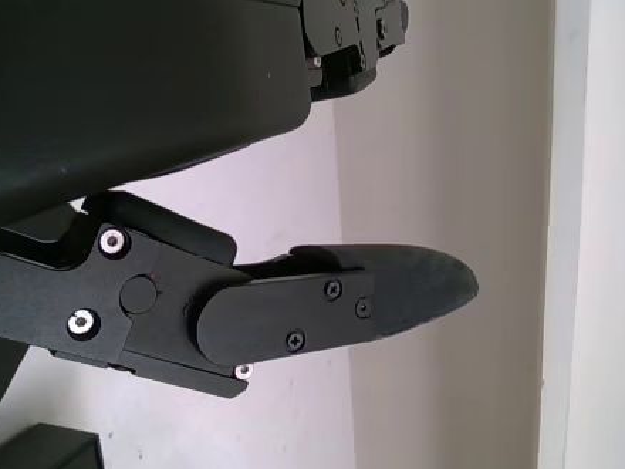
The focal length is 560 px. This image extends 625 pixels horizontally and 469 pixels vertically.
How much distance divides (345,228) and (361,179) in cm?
6.1

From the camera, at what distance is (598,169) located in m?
0.589

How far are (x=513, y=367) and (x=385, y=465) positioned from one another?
0.220 metres

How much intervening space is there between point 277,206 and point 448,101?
230 millimetres

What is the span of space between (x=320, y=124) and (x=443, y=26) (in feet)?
0.523

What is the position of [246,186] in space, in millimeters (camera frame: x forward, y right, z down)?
(457, -55, -39)

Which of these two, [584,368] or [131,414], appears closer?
[131,414]

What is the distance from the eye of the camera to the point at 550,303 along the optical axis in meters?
0.618

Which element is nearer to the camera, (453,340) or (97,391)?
(97,391)

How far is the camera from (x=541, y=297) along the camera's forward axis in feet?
2.066

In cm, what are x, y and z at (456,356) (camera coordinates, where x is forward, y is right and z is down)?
(67.6, 17.0, 14.4)

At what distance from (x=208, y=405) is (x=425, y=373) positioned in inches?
14.12

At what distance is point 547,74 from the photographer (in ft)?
1.878

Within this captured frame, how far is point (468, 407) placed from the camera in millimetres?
689

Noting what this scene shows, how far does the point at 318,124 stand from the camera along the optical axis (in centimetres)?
60.2

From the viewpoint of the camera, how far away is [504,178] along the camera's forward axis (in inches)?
24.00

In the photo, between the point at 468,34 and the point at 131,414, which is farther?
the point at 468,34

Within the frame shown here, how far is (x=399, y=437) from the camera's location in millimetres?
726

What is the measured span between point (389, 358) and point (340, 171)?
9.48 inches

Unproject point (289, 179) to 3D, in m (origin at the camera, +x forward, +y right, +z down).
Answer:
(0.534, -0.023, -0.052)

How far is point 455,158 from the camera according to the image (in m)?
0.619
